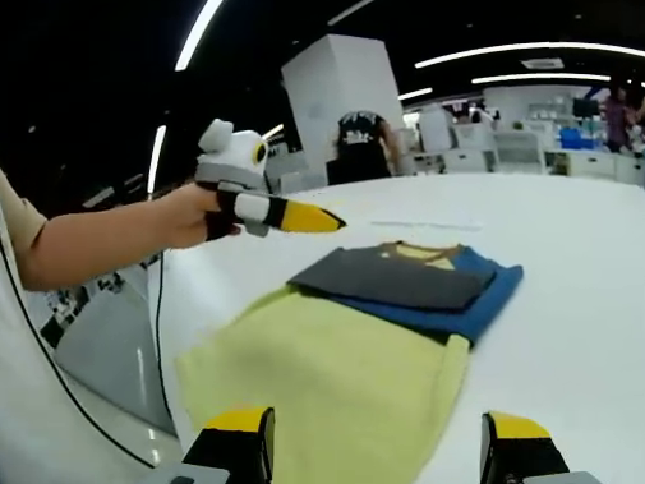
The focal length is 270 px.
farther from camera (point (190, 280) vs point (566, 98)) = point (566, 98)
distance from point (190, 280) to point (566, 98) (centimeters) = 659
depth reading for point (406, 379) (centimeters) = 20
point (169, 325) depth (from camera) (centimeters) = 52
est. distance point (330, 151) to point (303, 60) (centimeters) = 144
point (348, 436) depth (from camera) (centimeters) = 17
distance point (406, 379) to point (169, 325) (centimeters) = 53
